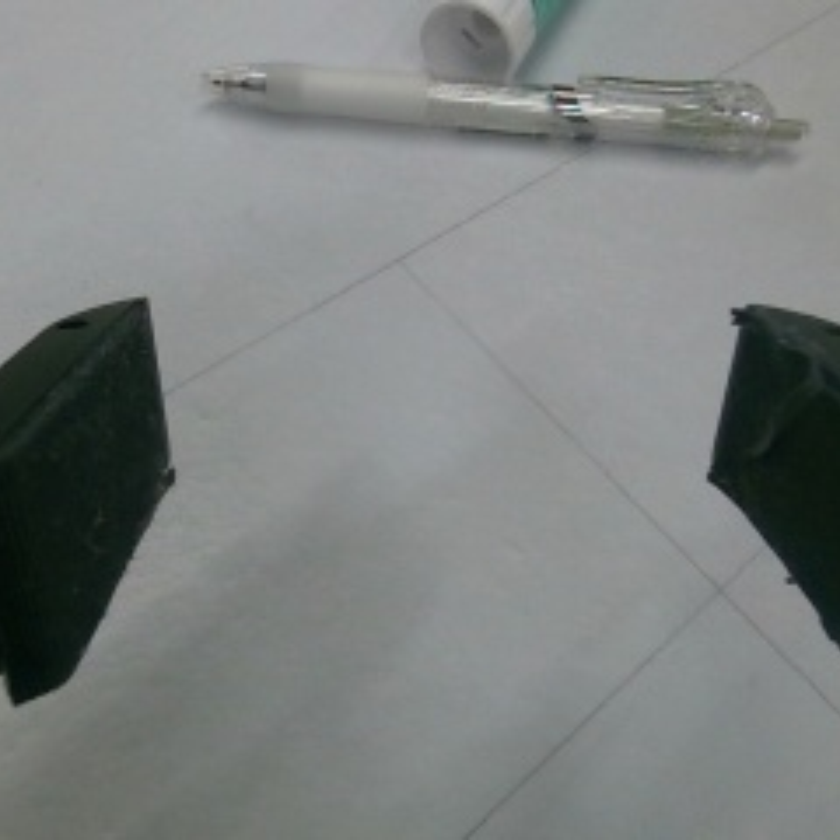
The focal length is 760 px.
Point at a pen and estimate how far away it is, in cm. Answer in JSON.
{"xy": [694, 113], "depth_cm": 18.8}
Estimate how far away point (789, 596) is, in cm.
13.8
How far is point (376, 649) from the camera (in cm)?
12.7
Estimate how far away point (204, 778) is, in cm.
11.6
